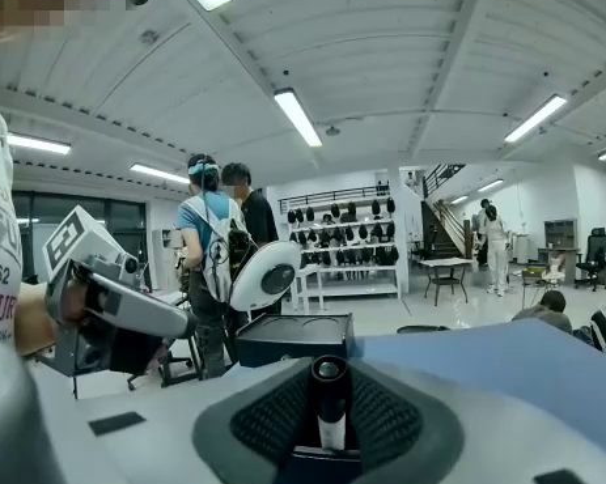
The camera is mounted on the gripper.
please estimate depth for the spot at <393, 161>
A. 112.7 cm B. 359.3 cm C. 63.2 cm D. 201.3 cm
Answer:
B.
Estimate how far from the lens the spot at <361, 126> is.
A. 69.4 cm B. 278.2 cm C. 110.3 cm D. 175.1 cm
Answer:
B.
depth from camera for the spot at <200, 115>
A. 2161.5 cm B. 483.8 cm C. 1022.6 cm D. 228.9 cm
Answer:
D.
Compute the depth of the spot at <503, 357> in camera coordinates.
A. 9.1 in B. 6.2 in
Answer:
A.
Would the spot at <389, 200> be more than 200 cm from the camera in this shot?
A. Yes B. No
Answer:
A.
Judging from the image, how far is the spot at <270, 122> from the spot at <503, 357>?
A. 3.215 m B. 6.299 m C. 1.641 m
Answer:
A.
